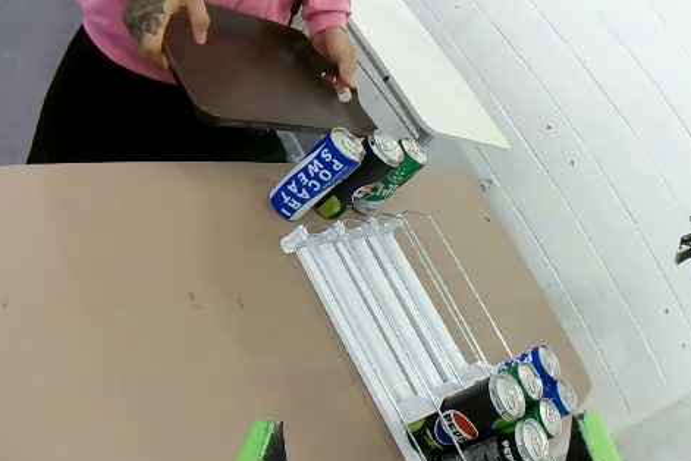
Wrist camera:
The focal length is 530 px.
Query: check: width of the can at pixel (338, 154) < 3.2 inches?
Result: Yep.
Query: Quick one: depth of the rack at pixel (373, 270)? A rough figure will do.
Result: 29 inches.
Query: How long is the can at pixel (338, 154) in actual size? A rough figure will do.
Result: 5 inches.
